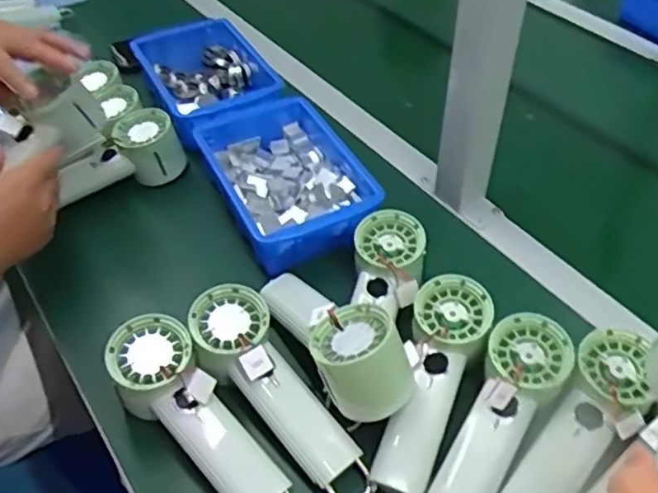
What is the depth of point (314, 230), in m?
0.638
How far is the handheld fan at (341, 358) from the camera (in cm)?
50.5
